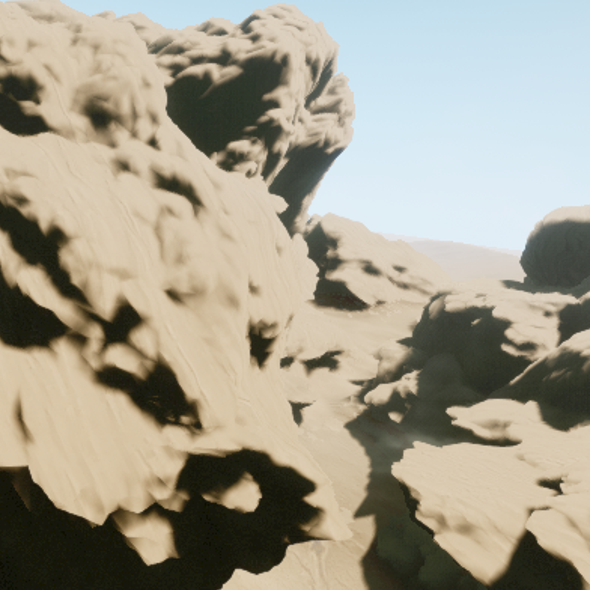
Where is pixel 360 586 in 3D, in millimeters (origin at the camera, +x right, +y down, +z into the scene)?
(6119, 27830, 44241)

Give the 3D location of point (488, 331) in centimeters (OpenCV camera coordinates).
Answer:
(2326, 496, 6303)

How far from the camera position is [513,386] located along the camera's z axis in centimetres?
5727

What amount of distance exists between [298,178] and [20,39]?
1344 inches

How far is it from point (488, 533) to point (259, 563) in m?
15.7

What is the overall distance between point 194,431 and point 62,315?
9261mm

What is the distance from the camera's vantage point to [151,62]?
36.8 metres

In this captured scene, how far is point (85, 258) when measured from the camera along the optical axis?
25.1m

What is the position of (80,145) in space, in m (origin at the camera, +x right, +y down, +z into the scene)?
(-14.44, -9.89, 31.79)

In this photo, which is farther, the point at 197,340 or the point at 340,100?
the point at 340,100

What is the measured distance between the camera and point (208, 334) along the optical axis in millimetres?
27128

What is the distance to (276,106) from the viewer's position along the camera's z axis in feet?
163

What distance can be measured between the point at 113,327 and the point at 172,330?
3.23 m

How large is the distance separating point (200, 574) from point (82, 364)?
1314cm

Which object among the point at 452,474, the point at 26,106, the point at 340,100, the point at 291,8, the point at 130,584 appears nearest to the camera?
the point at 130,584

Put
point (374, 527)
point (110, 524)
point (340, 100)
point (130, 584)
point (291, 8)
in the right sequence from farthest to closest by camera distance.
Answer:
point (340, 100) > point (291, 8) > point (374, 527) > point (130, 584) > point (110, 524)

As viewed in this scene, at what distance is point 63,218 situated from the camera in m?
25.4

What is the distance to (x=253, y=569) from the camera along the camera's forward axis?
23746mm

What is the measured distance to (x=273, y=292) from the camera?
34145mm

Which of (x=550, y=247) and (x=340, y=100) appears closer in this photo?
(x=340, y=100)

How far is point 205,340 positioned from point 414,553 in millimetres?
34686

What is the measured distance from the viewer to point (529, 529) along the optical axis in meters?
29.1
